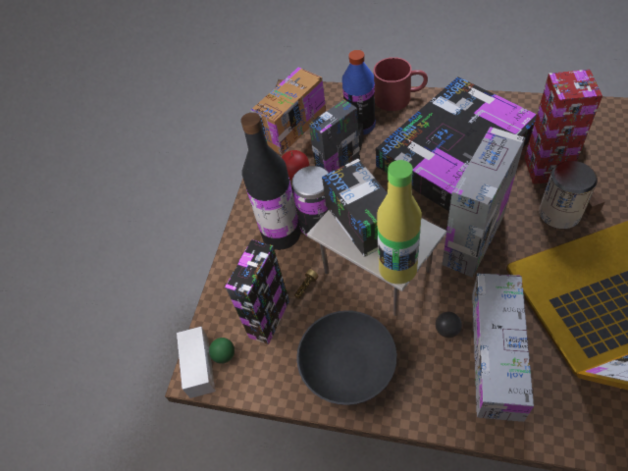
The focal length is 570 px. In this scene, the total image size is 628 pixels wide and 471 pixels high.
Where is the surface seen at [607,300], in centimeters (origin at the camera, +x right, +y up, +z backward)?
(48.5, -10.8, -93.9)

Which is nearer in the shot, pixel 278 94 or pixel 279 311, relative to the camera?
pixel 279 311

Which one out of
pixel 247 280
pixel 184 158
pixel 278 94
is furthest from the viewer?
pixel 184 158

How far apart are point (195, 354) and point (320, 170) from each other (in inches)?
14.95

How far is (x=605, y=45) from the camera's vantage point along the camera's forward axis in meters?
2.349

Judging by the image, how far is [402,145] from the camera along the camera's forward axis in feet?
3.703

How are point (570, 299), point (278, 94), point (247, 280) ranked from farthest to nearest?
point (278, 94), point (570, 299), point (247, 280)

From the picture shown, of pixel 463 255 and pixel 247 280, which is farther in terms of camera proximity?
pixel 463 255

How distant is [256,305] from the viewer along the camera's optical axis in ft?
2.863

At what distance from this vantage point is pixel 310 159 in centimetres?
120.9

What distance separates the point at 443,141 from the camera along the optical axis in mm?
1123

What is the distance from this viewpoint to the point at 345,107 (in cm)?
102.1

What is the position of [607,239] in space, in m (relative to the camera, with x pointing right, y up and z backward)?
(0.519, -0.008, -1.005)

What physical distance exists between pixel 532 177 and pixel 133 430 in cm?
127.0

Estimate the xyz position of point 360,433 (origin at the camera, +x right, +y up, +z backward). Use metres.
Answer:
(0.072, -0.307, -0.883)

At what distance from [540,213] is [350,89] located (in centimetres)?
43.4

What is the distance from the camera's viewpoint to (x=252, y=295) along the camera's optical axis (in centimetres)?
84.7

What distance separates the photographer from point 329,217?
0.961 metres

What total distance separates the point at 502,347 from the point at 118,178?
1762 millimetres

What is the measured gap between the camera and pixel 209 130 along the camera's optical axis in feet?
7.596

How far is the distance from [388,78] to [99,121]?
1569mm

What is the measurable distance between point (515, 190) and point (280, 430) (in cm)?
93.1
